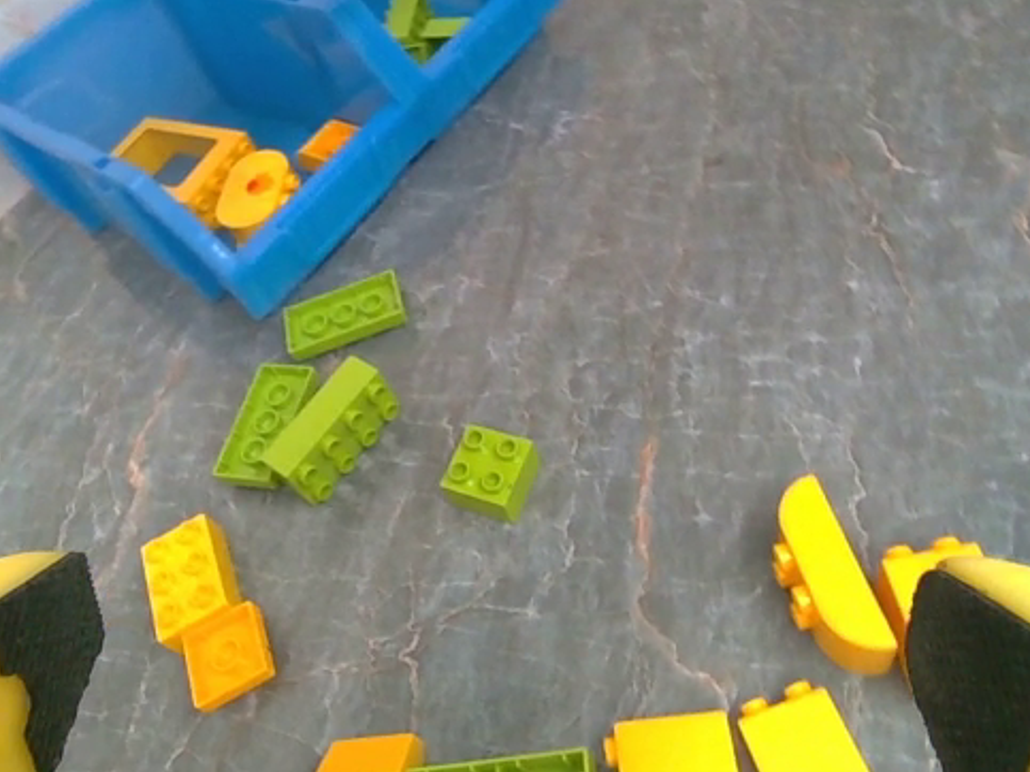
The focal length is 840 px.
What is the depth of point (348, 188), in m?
0.466
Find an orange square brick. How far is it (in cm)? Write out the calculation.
Location: (227, 649)
Edge pixels: (189, 674), (265, 636)
Span in the image = sqrt((265 - 189)^2 + (674 - 636)^2) = 85 px
Physical span ≈ 3.5 cm
Distance = focal length * physical span / span in the image = 840 * 3.5 / 85 = 34.6 cm
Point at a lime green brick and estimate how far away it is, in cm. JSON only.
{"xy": [282, 387], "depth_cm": 42.7}
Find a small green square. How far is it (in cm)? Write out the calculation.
Location: (491, 472)
Edge pixels: (453, 457), (529, 486)
Span in the image = sqrt((529 - 453)^2 + (486 - 457)^2) = 81 px
Physical span ≈ 3.5 cm
Distance = focal length * physical span / span in the image = 840 * 3.5 / 81 = 36.3 cm
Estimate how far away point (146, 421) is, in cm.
44.9
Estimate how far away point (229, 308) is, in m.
0.489
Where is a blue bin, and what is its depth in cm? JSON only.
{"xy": [269, 52], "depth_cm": 52.7}
